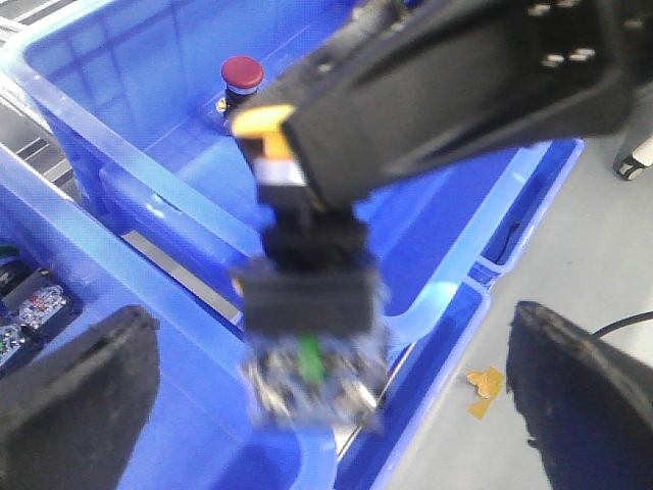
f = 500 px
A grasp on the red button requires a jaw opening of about 3.7 centimetres.
